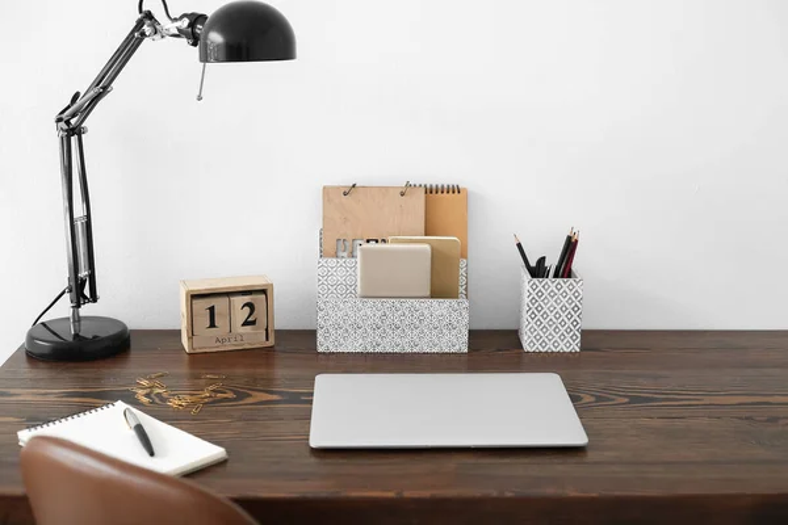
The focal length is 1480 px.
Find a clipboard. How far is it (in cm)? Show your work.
Position in the image: (369, 215)
Opposite edges: (323, 225), (424, 204)
Size in pixels = √((424 − 323)² + (225 − 204)²) = 103 px
Real size ≈ 15.5 cm
Distance from the camera = focal length × real size / size in pixels = 1480 × 15.5 / 103 = 222.7 cm
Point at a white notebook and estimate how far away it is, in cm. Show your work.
Position in the image: (128, 444)
Opposite edges: (20, 431), (225, 457)
Size in pixels = √((225 − 20)² + (457 − 431)²) = 207 px
Real size ≈ 25.9 cm
Distance from the camera = focal length × real size / size in pixels = 1480 × 25.9 / 207 = 185.2 cm
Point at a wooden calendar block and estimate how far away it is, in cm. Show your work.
Position in the image: (230, 318)
Opposite edges: (181, 319), (272, 309)
Size in pixels = √((272 − 181)² + (319 − 309)²) = 92 px
Real size ≈ 13.2 cm
Distance from the camera = focal length × real size / size in pixels = 1480 × 13.2 / 92 = 212.3 cm
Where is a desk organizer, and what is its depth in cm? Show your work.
Position in the image: (386, 316)
Opposite edges: (318, 305), (466, 330)
Size in pixels = √((466 − 318)² + (330 − 305)²) = 150 px
Real size ≈ 21.8 cm
Distance from the camera = focal length × real size / size in pixels = 1480 × 21.8 / 150 = 215.1 cm
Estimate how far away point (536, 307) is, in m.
2.151
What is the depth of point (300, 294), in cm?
230.2
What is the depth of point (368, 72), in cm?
221.6
